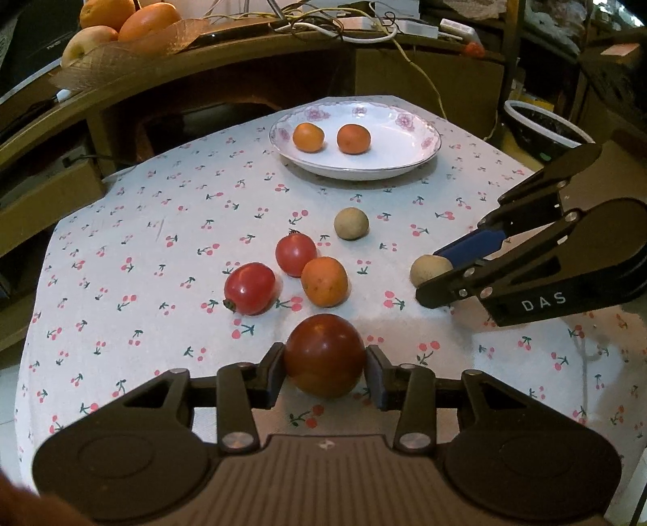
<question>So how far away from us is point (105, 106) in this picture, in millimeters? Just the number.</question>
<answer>254</answer>
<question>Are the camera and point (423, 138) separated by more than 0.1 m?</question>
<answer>yes</answer>
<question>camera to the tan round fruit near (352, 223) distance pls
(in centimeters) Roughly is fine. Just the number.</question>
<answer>22</answer>
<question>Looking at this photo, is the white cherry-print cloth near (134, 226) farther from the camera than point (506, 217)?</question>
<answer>yes</answer>
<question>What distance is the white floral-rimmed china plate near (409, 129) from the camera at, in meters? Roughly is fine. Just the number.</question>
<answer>0.32</answer>
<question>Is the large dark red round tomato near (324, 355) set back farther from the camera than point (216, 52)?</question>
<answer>no</answer>
